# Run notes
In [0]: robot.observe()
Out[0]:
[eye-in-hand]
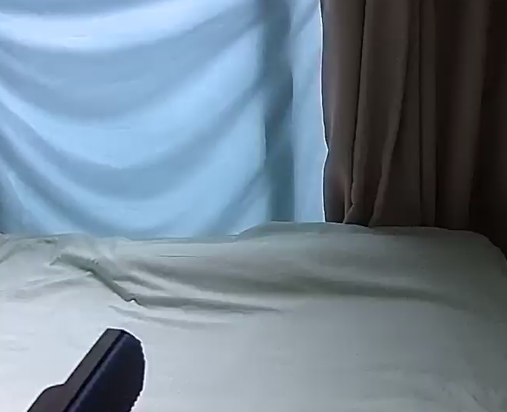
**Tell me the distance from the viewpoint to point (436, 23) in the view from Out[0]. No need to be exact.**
79 cm

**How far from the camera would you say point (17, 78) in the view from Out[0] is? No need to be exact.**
113 cm

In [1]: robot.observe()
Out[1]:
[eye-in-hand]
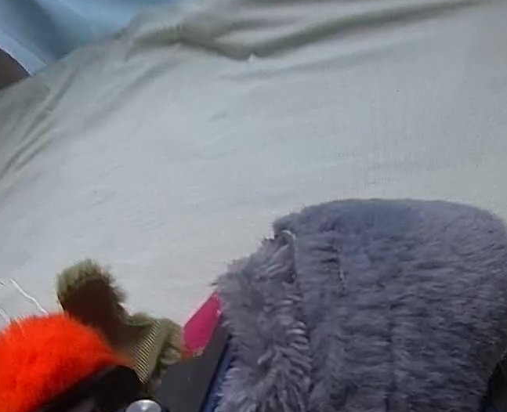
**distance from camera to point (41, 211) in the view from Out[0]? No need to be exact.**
131 cm

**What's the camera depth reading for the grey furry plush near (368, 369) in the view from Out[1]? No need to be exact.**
8 cm

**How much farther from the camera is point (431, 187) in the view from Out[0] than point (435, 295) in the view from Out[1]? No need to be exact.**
87 cm

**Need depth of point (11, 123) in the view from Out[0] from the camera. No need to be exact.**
119 cm

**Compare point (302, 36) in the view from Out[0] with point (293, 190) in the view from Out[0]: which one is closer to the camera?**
Point (302, 36) in the view from Out[0]

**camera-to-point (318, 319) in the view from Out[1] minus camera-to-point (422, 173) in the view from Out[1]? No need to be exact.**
-29 cm

